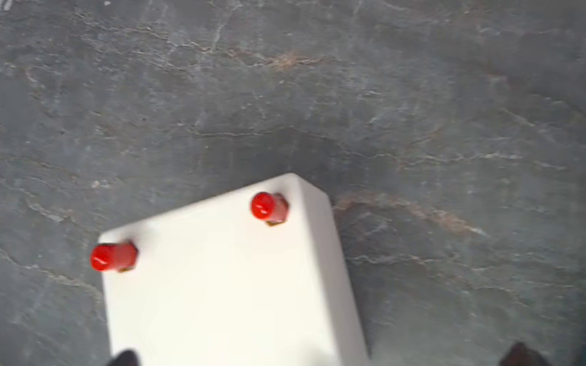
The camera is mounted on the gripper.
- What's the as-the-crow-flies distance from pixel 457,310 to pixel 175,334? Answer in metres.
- ~0.182 metres
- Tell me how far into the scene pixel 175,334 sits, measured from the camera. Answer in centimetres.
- ~24.3 centimetres
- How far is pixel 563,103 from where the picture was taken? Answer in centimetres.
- ~31.7 centimetres
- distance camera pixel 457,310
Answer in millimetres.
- ~318 millimetres
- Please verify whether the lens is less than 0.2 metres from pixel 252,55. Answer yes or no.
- no
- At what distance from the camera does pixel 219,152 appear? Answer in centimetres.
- ~36.4 centimetres
